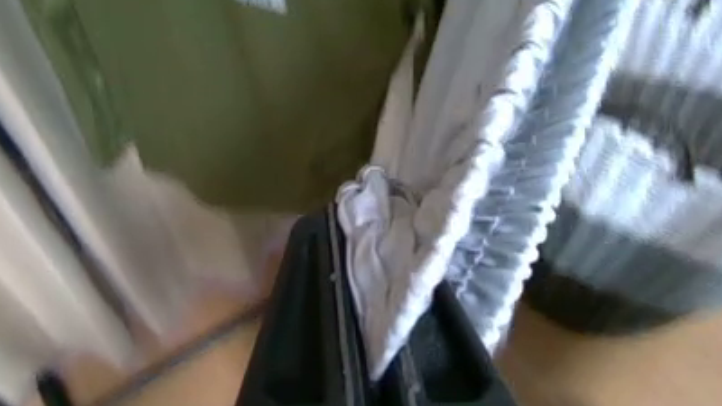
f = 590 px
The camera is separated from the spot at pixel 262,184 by 69.1 cm.
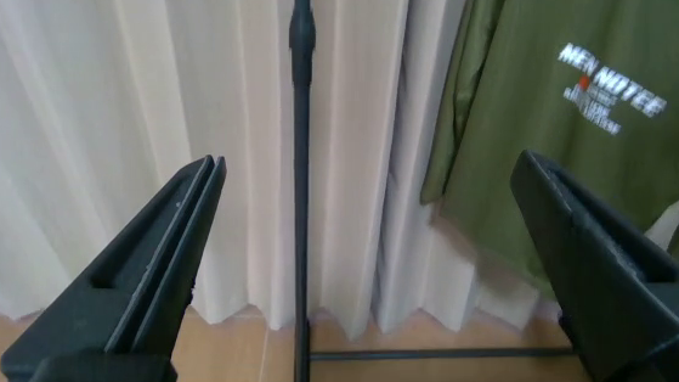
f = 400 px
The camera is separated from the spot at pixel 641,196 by 53.3 cm.
